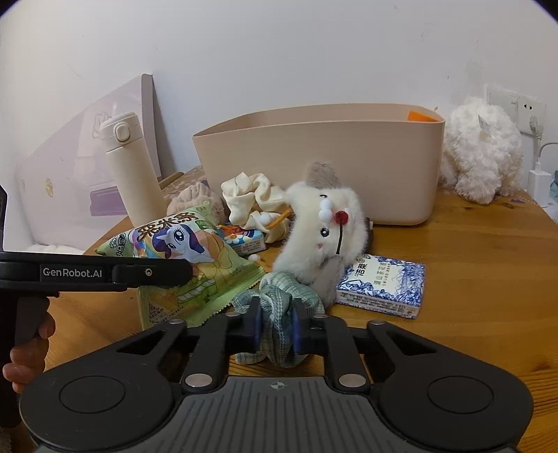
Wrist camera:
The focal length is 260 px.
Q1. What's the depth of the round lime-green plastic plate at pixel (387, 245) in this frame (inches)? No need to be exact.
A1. round lime-green plastic plate not found

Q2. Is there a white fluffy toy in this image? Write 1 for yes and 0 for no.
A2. 1

